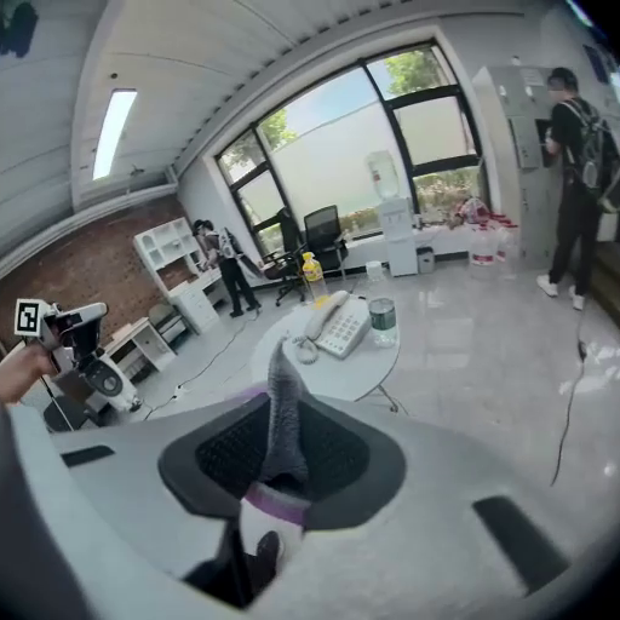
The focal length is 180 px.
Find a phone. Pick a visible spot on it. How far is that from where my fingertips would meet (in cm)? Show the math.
Where the fingertips would meet: pixel (273, 389), depth ≈ 10.7 cm
Phone: pixel (339, 323), depth ≈ 54.8 cm
Forward = object depth − fingertip depth = 54.8 − 10.7 = 44.1 cm
Right of the fingertips ≈ 17.6 cm
Down from the fingertips ≈ 1.0 cm
Straight-line distance = √(forward² + right² + down²) = √(44.1² + 17.6² + 1.0²) = 47.5 cm
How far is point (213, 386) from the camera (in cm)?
164.9
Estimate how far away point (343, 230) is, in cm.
255.2
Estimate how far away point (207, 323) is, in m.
3.01
